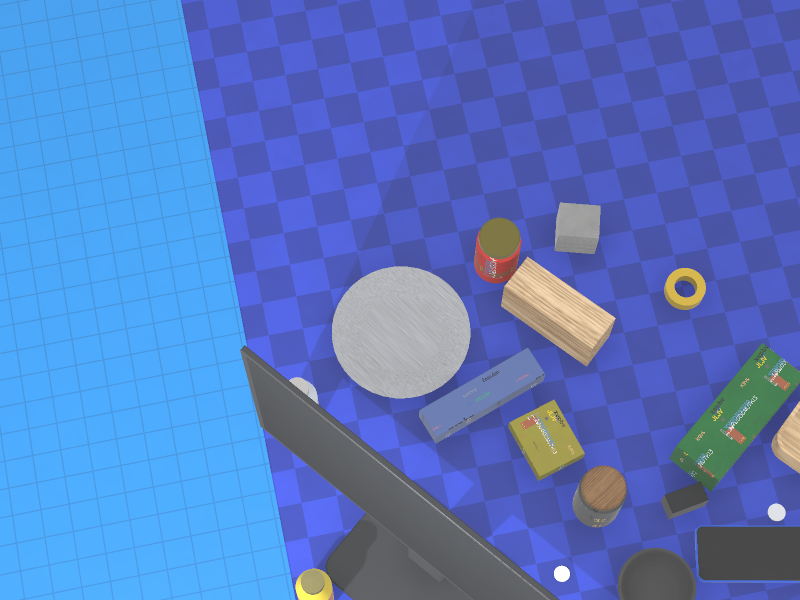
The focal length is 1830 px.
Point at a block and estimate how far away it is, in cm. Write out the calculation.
Position in the image: (684, 500)
Opposite edges: (664, 508), (705, 492)
Apparent size = sqrt((705 - 664)**2 + (508 - 492)**2) = 44 px
Actual size ~ 6.0 cm
Distance from the camera = focal length * actual size / apparent size = 1830 * 6.0 / 44 = 249.5 cm
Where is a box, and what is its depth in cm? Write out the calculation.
Position in the image: (546, 440)
Opposite edges: (530, 411), (562, 468)
Apparent size = sqrt((562 - 530)**2 + (468 - 411)**2) = 65 px
Actual size ~ 8.9 cm
Distance from the camera = focal length * actual size / apparent size = 1830 * 8.9 / 65 = 250.6 cm
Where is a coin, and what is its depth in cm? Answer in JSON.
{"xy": [776, 512], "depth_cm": 248.4}
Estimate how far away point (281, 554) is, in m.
3.362
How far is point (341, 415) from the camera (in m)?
2.529
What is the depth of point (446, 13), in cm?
273.0
